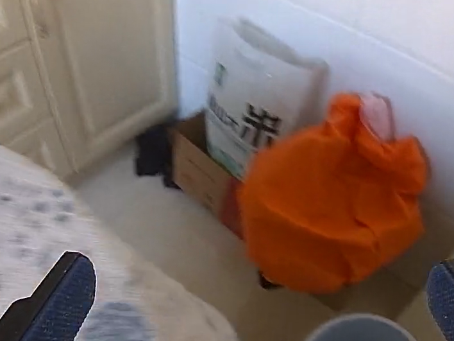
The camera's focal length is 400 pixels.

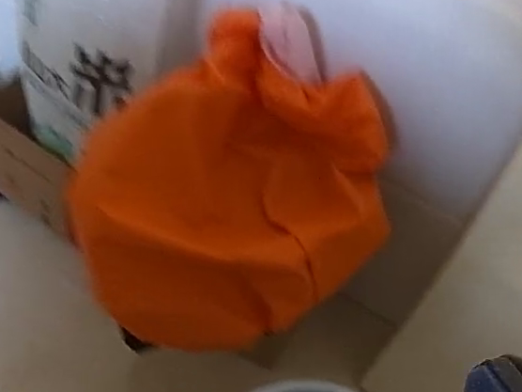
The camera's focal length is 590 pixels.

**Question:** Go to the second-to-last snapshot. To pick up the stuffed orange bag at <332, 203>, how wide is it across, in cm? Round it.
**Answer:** 38 centimetres

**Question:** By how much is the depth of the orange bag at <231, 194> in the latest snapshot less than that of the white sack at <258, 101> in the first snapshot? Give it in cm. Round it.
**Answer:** 18 centimetres

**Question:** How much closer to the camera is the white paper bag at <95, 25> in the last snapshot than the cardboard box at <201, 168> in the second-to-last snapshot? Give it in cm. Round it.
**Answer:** 33 centimetres

